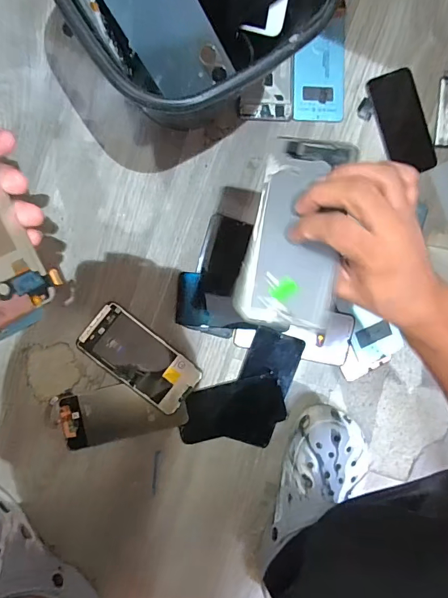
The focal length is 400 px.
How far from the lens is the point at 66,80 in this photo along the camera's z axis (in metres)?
0.498

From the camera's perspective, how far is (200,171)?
1.732ft

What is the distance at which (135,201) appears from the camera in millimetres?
517

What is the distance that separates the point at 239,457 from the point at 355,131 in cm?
47.6

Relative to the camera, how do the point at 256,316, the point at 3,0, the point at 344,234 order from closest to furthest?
the point at 344,234
the point at 256,316
the point at 3,0

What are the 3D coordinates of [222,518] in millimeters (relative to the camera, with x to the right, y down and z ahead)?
(-2, 306, 564)

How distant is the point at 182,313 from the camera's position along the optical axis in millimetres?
534

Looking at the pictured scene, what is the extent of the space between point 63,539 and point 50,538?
0.054 feet

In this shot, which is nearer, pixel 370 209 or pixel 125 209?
pixel 370 209

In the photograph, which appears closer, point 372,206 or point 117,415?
point 372,206

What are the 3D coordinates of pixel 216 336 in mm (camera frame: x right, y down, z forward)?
(-10, 51, 542)

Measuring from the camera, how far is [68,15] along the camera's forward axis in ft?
0.979

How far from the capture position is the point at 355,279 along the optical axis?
314 millimetres

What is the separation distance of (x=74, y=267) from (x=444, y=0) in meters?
0.619

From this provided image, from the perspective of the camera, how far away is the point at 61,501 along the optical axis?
52.1cm

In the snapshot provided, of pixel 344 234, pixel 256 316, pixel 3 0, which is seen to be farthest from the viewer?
pixel 3 0

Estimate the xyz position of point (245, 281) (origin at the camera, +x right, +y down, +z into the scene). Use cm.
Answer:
(1.7, -1.4, 32.3)

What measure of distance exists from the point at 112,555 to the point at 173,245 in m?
0.424

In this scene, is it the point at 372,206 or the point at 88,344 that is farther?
the point at 88,344

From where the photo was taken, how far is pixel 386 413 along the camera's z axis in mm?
581

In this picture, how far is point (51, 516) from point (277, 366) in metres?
0.350

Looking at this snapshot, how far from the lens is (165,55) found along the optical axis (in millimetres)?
400

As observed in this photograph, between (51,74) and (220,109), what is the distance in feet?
0.695
